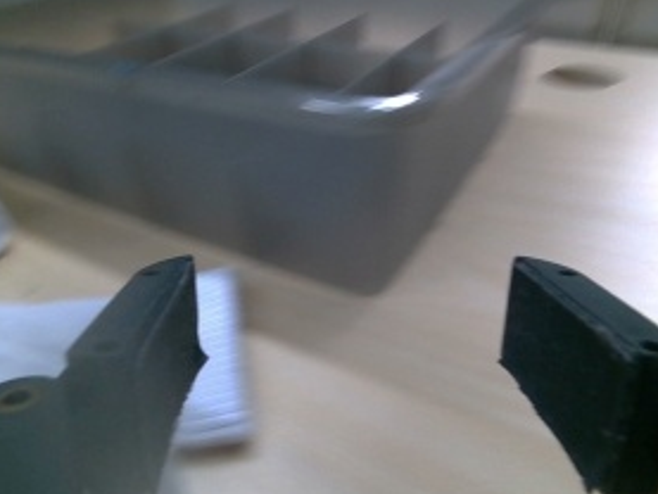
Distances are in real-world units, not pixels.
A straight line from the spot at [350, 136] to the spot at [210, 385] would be 9 cm long.
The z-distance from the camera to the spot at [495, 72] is 24 cm.
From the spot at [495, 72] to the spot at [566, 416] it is 20 cm.
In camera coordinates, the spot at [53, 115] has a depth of 22 cm.
